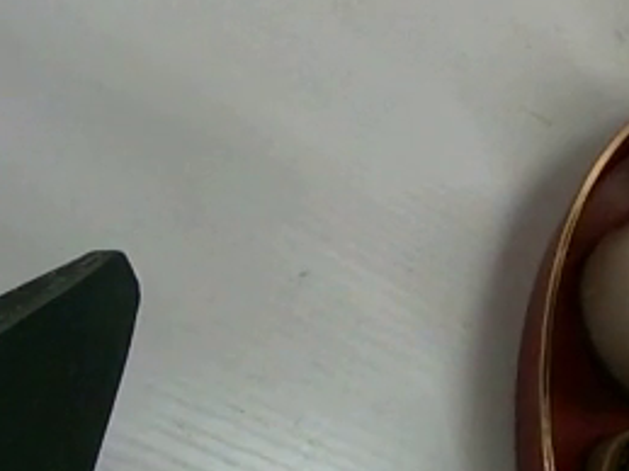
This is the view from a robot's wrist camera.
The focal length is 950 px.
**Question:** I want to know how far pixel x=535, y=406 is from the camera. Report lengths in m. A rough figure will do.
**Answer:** 0.26 m

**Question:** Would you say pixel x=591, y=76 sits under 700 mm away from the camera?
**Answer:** yes

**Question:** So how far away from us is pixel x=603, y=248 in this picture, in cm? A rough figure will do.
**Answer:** 30 cm

